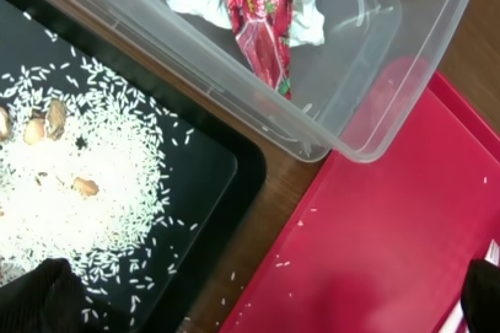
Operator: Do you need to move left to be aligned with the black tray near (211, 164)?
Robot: yes
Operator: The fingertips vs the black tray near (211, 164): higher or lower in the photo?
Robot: lower
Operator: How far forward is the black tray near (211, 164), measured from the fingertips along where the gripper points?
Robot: 21.1 cm
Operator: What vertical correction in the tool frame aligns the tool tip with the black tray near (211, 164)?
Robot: 8.9 cm down
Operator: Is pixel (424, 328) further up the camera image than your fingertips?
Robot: no
